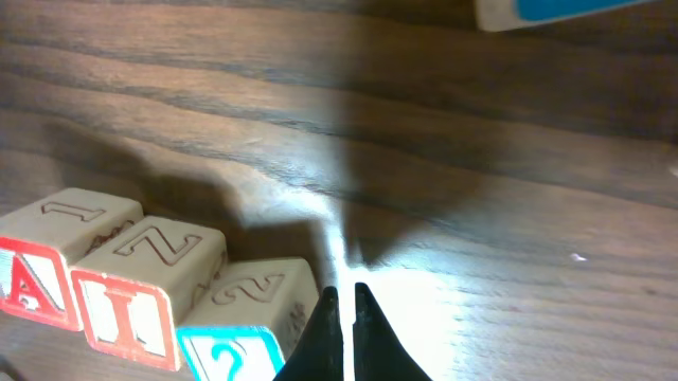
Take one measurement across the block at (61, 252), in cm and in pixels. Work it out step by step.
Physical size ~ 4.1 cm
Opposite edges: (43, 322), (78, 190)
Size in pixels = sqrt((78 - 43)**2 + (322 - 190)**2) = 137 px
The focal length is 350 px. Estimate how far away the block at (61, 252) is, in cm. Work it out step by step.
Depth = focal length * physical size / size in pixels = 350 * 4.1 / 137 = 10.5 cm
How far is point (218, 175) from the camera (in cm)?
10.4
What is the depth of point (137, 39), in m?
0.09
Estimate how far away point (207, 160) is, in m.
0.10
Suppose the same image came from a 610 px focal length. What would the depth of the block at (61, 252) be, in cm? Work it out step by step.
Depth = focal length * physical size / size in pixels = 610 * 4.1 / 137 = 18.3 cm
